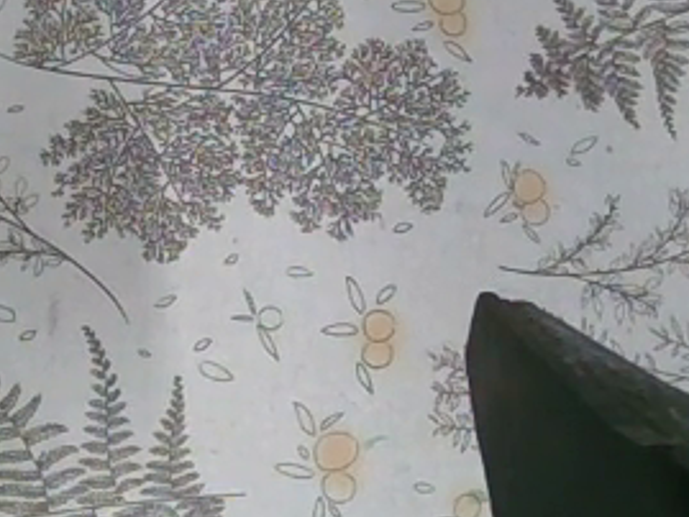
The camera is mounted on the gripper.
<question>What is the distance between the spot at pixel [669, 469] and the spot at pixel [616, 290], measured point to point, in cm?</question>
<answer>25.6 centimeters</answer>
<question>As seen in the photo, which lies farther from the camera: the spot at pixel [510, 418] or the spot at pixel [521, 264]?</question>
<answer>the spot at pixel [521, 264]</answer>
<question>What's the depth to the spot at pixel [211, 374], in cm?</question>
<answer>30.0 centimeters</answer>
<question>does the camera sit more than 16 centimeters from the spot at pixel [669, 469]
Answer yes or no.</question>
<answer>no</answer>
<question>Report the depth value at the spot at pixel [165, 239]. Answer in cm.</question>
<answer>29.5 centimeters</answer>
